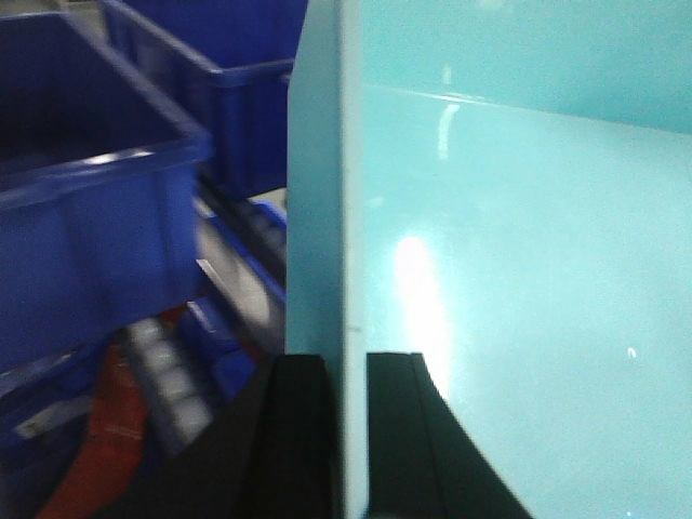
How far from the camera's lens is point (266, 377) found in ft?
0.342

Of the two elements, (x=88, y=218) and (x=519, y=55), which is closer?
(x=519, y=55)

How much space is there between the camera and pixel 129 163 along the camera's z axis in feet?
1.331

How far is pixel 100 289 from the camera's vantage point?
0.459 metres

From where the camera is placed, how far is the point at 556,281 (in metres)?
0.221

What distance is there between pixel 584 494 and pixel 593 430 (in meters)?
0.024

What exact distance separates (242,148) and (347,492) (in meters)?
0.608

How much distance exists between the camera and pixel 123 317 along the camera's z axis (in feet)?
1.623

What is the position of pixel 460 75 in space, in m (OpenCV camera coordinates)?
(0.058, -0.073, 0.245)

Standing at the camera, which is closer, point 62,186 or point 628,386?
point 628,386

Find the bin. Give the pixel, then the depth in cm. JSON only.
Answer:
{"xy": [519, 271], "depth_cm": 21.9}

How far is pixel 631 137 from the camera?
10.56 inches

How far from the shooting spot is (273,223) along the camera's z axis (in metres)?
0.687

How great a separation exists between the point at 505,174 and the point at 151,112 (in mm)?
382

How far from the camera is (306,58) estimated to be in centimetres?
19.7

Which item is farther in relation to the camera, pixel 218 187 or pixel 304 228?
pixel 218 187

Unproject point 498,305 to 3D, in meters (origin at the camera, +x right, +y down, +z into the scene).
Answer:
(0.065, 0.027, 0.208)

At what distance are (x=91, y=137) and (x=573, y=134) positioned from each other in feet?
2.168
